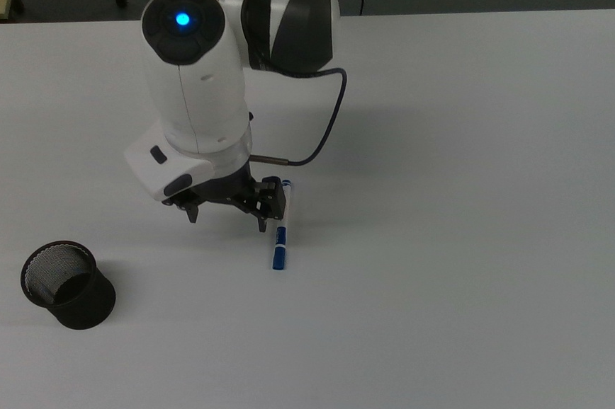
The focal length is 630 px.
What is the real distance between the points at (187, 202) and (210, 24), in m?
0.286
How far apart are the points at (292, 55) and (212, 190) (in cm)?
17.9
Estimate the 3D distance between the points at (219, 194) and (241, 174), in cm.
3.4
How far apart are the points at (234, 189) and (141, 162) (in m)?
0.110
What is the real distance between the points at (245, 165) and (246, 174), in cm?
1.4
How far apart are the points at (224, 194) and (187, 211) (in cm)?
11.8
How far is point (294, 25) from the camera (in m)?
0.588
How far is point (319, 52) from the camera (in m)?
0.609
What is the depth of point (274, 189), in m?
0.741
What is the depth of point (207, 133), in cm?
59.8
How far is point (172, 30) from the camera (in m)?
0.519
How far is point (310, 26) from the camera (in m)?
0.587
